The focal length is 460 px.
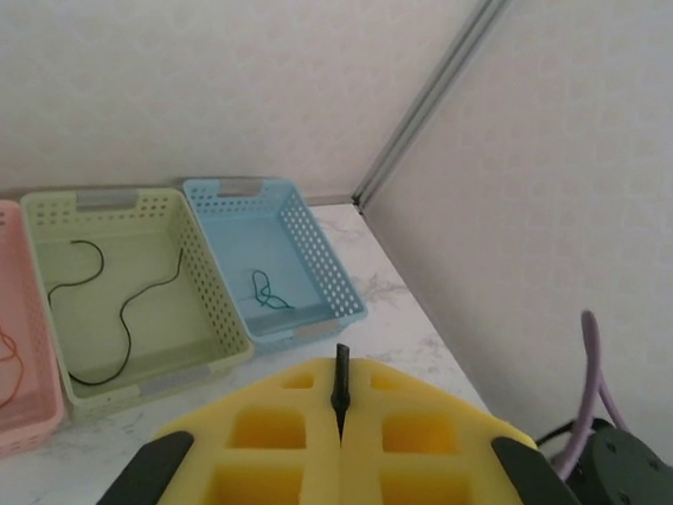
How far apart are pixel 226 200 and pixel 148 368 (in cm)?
30.8

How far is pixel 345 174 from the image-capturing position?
3.275 feet

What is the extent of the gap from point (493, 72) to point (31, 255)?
752 millimetres

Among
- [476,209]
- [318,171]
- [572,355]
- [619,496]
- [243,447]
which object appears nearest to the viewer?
[243,447]

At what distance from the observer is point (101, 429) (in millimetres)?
526

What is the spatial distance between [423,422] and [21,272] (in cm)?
65.9

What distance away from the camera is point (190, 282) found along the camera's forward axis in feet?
2.275

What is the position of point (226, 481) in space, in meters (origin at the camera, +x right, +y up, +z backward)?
(-0.014, -0.030, -0.061)

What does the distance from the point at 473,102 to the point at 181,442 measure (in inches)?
34.40

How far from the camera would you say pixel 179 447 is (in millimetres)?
62

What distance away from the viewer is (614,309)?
699 mm

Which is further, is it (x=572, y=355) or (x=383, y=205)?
(x=383, y=205)

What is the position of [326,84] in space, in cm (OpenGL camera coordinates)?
(-1.6, 27.4, -74.7)

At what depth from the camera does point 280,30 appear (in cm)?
61.8

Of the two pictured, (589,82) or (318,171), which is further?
(318,171)

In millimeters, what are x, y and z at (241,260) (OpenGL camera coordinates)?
(-158, -12, -770)

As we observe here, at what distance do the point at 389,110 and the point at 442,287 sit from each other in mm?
369

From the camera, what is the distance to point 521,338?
32.51 inches

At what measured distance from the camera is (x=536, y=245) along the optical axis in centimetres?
78.2

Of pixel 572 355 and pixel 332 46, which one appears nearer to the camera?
pixel 332 46

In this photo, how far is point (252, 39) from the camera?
608 millimetres

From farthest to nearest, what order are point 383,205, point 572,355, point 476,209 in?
1. point 383,205
2. point 476,209
3. point 572,355

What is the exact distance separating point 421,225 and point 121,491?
945 mm
